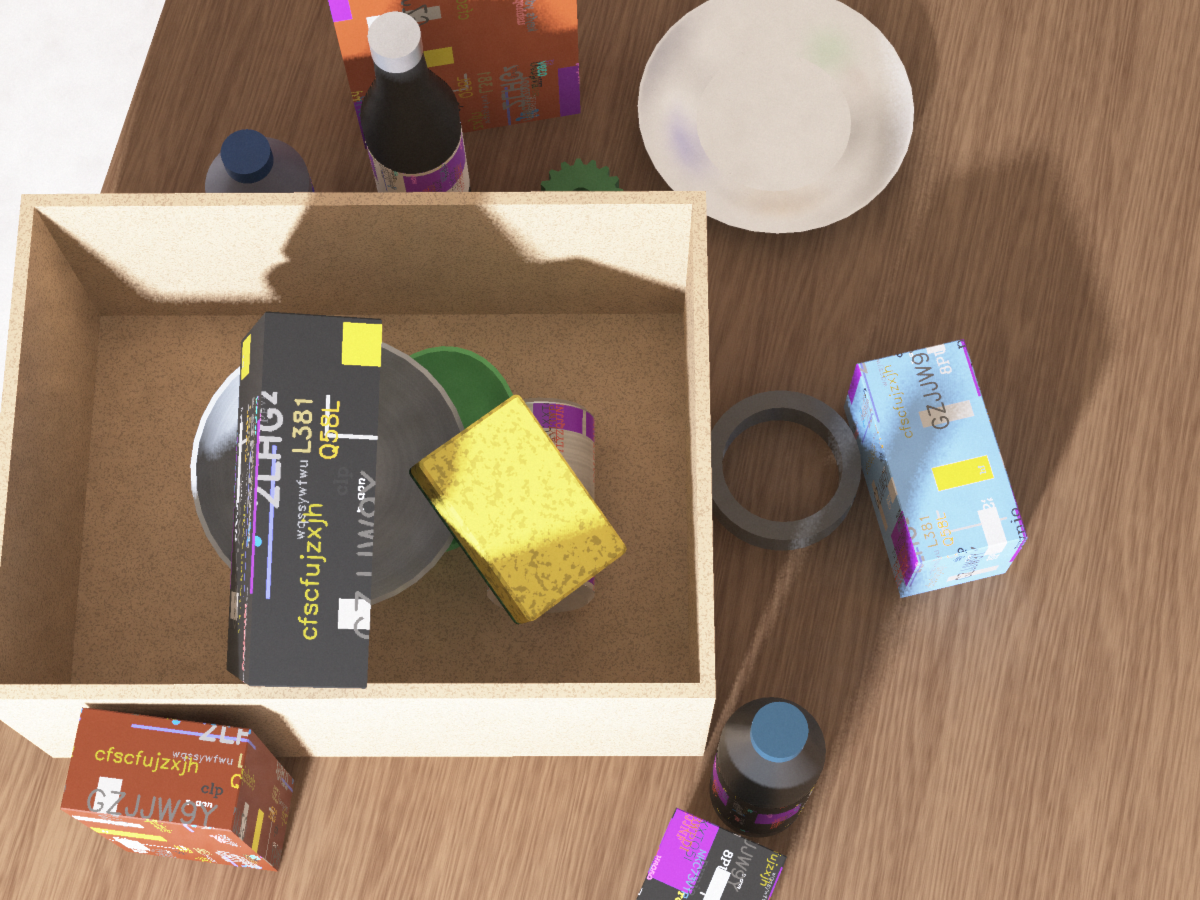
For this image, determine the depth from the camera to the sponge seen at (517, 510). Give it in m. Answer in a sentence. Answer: Its depth is about 1.21 m.
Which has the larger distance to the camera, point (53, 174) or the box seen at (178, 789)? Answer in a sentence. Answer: Point (53, 174) is further away.
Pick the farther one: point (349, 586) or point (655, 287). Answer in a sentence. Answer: Point (655, 287) is further.
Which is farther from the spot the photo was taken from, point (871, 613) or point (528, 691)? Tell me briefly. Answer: Probably point (871, 613).
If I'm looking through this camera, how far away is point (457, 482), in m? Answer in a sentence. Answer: That's 1.20 m.
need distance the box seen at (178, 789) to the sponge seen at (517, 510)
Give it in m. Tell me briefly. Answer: Close to 0.24 m.
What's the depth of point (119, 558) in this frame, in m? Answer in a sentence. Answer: It's 1.33 m away.
